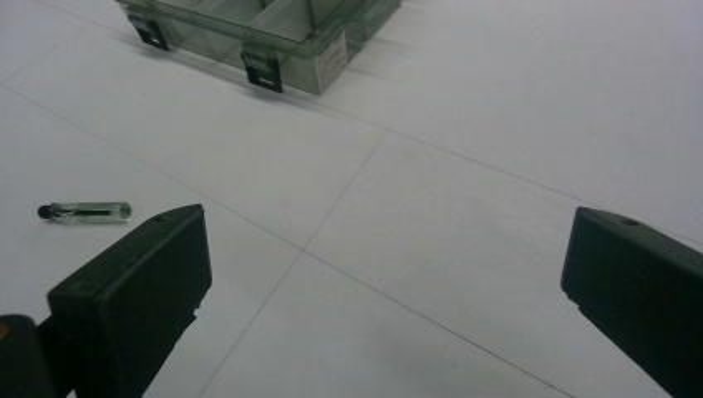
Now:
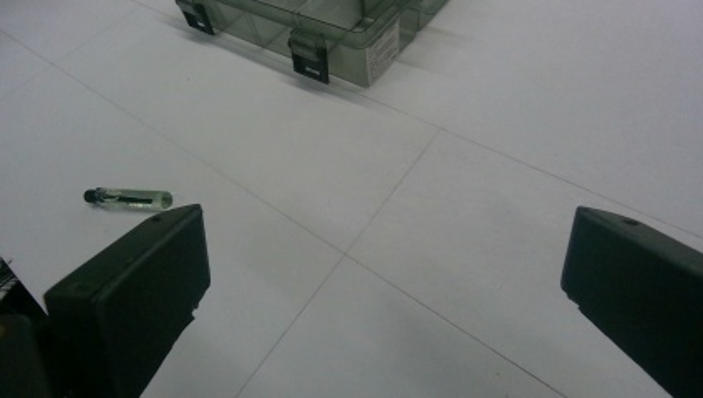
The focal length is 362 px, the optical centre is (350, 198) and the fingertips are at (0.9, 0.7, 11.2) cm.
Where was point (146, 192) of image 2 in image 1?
[104, 204]
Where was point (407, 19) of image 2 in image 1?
[352, 30]
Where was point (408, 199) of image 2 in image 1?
[360, 196]
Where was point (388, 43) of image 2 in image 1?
[336, 53]
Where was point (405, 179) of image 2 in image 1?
[357, 178]
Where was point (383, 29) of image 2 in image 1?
[330, 39]
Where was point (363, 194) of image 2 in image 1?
[318, 194]
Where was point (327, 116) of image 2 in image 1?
[282, 123]
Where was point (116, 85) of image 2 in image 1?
[69, 102]
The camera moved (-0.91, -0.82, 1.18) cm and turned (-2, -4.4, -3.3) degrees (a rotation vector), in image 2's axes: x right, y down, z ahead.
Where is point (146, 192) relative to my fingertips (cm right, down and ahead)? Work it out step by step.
Match in image 1: (104, 204)
Lens distortion: small
Without the rotation = (104, 204) rotated by (2, 4.4, 3.3) degrees = (143, 179)
Disparity in y = 179 - 192 = -13 px
Pixels from centre = 179 - 198 = -19 px
Depth = (focal length · move down - pixels from centre · move ahead) / disparity = (362 · (-0.82) - (-19) · 1.18) / (-13) = (-296.84 - (-22.42)) / (-13) = -274.42 / (-13) = 21.1 cm
Right of the camera ≈ -12.0 cm
Down from the camera ≈ -0.4 cm
Offset = (right, down, depth) - fingertips = (-12.0, -0.4, 21.1) - (0.9, 0.7, 11.2) = (-12.9, -1.1, 9.9) cm
Between the fingers? no
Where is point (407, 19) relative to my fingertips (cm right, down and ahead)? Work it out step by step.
Match in image 1: (352, 30)
Lens distortion: small
Without the rotation = (352, 30) rotated by (2, 4.4, 3.3) degrees = (390, 15)
Disparity in x = 390 - 407 = -17 px
Pixels from centre = 390 - 350 = 40 px
Depth = (focal length · move right - pixels from centre · move ahead) / disparity = (362 · (-0.91) - 40 · 1.18) / (-17) = (-329.42 - 47.2) / (-17) = -376.62 / (-17) = 22.2 cm
Right of the camera = (x - centre x) · depth / focal length = (407 - 350) · 22.2 / 362 = 3.5 cm
Down from the camera = (y - centre y) · depth / focal length = (19 - 198) · 22.2 / 362 = -11.0 cm
Offset = (right, down, depth) - fingertips = (3.5, -11.0, 22.2) - (0.9, 0.7, 11.2) = (2.6, -11.7, 11.0) cm
Between the fingers? no
